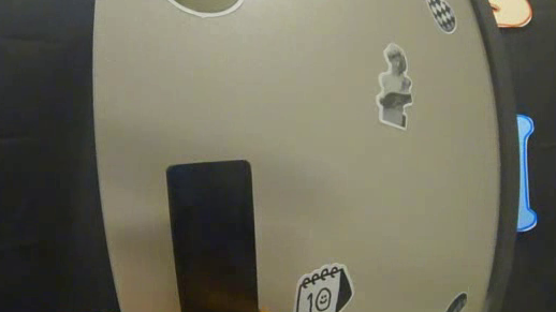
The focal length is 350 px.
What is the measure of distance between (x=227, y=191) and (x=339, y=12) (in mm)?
158

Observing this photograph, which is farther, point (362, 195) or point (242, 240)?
point (362, 195)

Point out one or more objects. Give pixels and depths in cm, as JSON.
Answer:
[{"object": "stickered door", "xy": [313, 132], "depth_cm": 18.6}]

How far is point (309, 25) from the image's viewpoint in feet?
0.624

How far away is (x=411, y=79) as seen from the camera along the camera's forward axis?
240 millimetres

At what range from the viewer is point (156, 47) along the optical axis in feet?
0.446

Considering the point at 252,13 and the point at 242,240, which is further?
the point at 252,13

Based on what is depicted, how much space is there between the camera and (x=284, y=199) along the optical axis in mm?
173

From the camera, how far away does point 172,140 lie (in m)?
0.141

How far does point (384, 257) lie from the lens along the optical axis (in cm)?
21.7

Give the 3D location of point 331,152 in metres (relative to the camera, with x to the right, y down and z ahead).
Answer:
(0.030, -0.002, 0.192)

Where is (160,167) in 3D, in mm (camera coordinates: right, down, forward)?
(-49, 5, 136)

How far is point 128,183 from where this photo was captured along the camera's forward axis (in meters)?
0.126

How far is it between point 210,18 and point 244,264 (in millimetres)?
129

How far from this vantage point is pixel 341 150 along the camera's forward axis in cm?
19.6

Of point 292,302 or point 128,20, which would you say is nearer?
point 128,20

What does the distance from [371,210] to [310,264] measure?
5.8 centimetres
